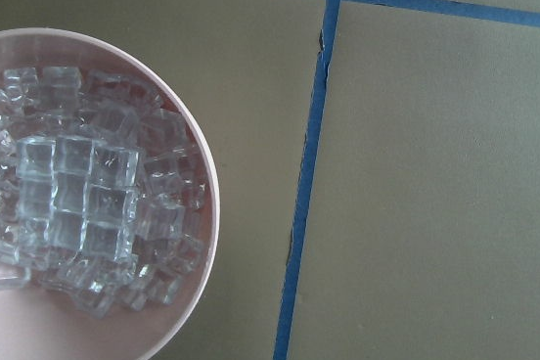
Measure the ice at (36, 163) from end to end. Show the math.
Real span ~ 2.7 cm
Edge pixels: (36, 136), (36, 178)
Apparent span = 178 - 136 = 42 px
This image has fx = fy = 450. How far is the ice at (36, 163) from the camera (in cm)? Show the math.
Depth = focal length * real span / apparent span = 450 * 2.7 / 42 = 28.9 cm
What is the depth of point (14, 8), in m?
0.342
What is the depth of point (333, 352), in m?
0.344
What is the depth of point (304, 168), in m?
0.340
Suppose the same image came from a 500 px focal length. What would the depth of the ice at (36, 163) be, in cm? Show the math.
Depth = focal length * real span / apparent span = 500 * 2.7 / 42 = 32.1 cm
